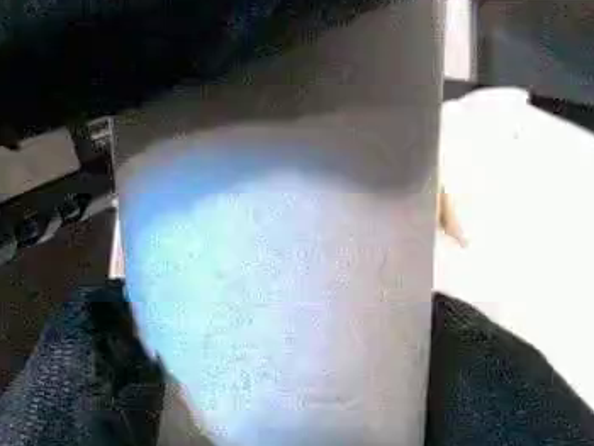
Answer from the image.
**Question:** Can you estimate how far pixel (252, 112) is from the leg located at (280, 314)? Answer in inches.
**Answer:** 0.9

**Question:** What's the distance between pixel (223, 406) and pixel (231, 423)? Answer in inches.
**Answer:** 0.1

**Question:** What's the z-distance of the leg located at (280, 314) from the camera? Answer in inches.
**Answer:** 2.9

**Question:** Pixel (241, 251) to pixel (257, 331), how far? Answer in inches.
**Answer:** 0.4

**Question:** Need depth of pixel (252, 112) from the camera. Answer in inches.
**Answer:** 2.7

**Question:** What distance separates pixel (326, 141) from the camera? Answer in inches.
**Answer:** 2.8

